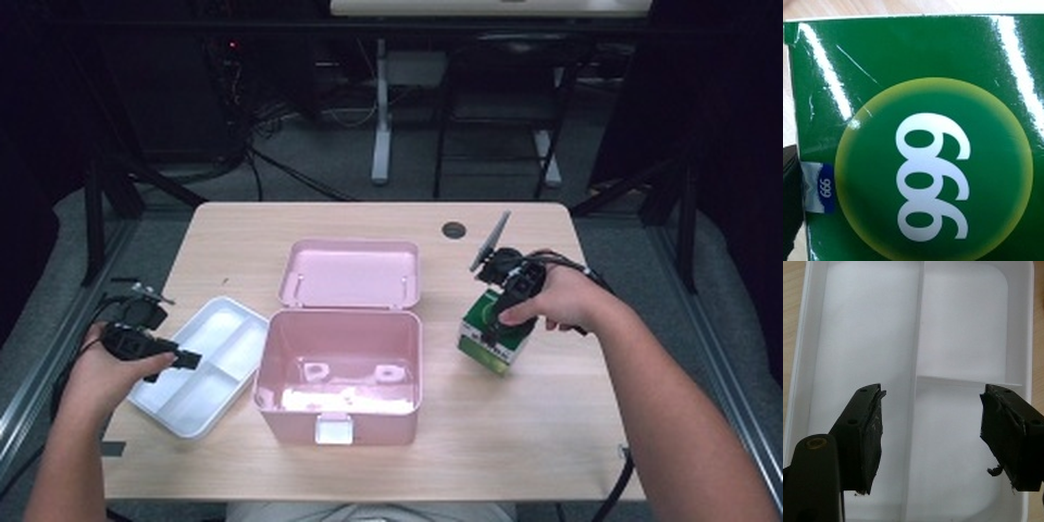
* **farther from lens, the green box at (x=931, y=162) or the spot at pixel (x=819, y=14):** The spot at pixel (x=819, y=14).
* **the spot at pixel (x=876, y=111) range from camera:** 78 mm.
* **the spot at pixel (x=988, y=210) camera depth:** 82 mm.
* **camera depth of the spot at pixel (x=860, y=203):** 82 mm.
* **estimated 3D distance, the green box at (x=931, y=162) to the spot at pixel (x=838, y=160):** 25 mm.
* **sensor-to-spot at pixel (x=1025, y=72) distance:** 76 mm.
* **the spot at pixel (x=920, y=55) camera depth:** 76 mm.
